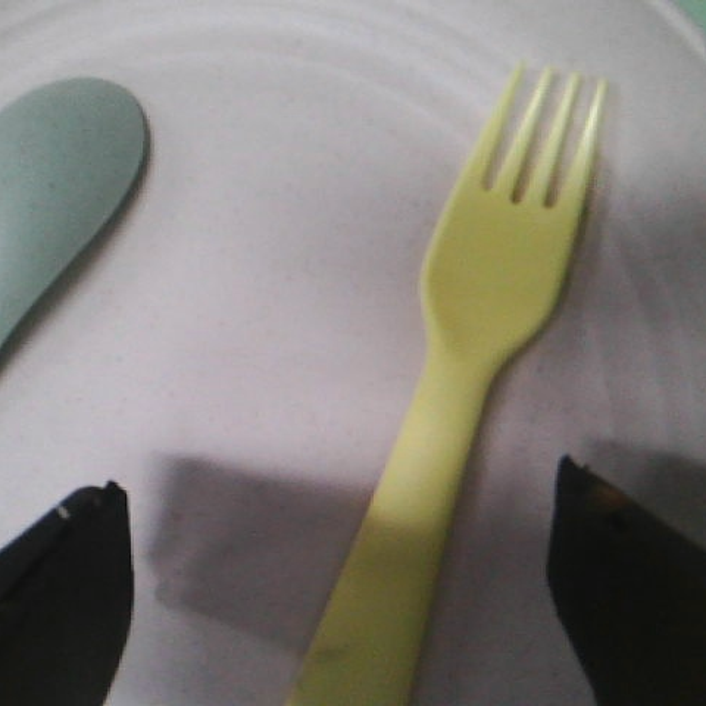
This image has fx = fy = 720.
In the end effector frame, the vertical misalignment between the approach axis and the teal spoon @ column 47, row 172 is 5.1 centimetres up.
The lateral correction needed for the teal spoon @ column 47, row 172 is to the left.
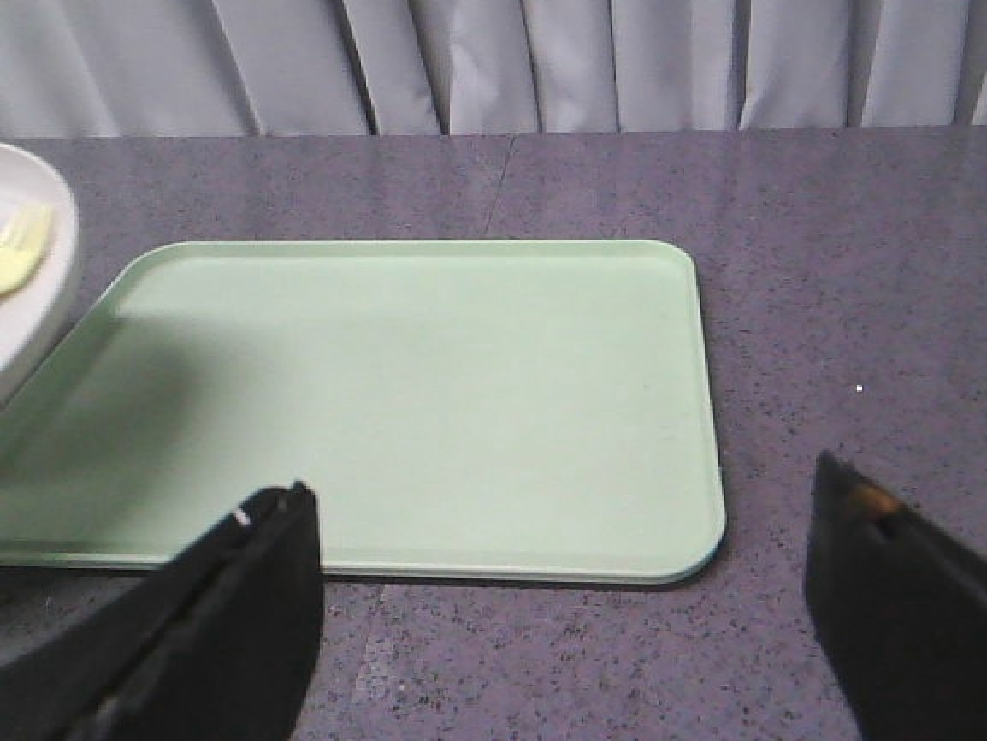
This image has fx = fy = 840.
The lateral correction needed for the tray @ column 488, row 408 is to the left.
